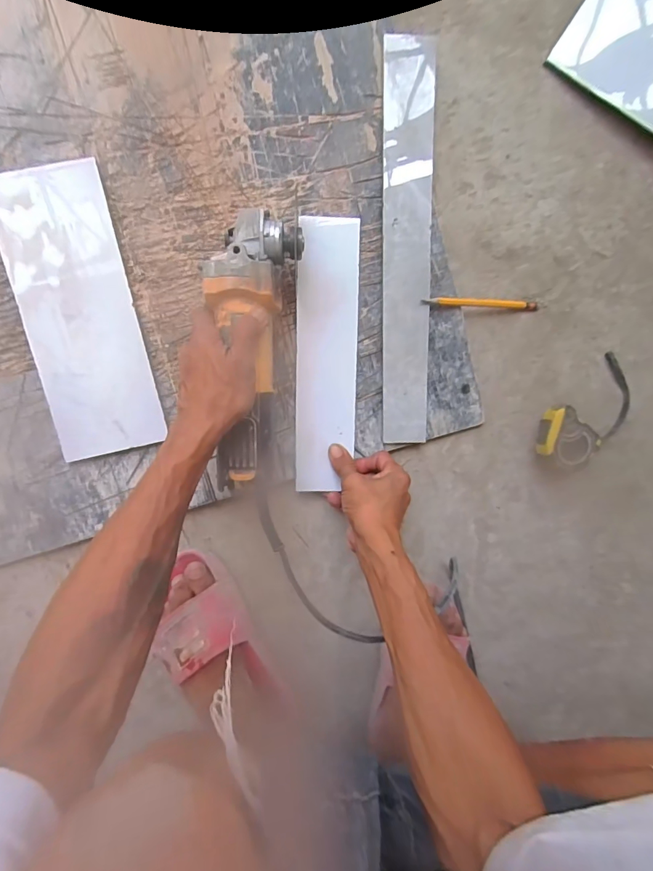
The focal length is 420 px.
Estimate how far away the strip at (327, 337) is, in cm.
45.7
